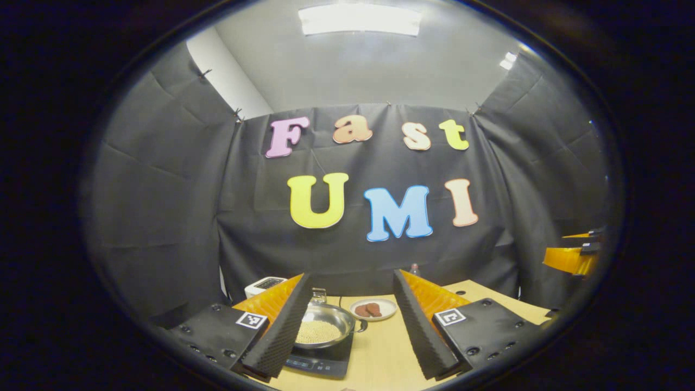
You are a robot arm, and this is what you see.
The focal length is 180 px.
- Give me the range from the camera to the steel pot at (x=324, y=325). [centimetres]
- 45 cm.
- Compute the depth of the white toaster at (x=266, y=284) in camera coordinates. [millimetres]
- 638 mm.
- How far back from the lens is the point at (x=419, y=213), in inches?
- 36 in.
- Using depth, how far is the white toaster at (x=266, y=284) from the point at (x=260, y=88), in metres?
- 2.88 m.
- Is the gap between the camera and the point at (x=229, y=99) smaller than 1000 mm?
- No.
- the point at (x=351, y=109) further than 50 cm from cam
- Yes.
